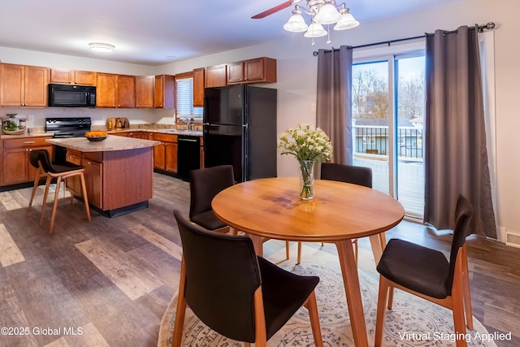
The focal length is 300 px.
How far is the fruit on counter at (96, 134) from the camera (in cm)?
399.0
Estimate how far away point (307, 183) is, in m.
1.89
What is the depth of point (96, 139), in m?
3.92
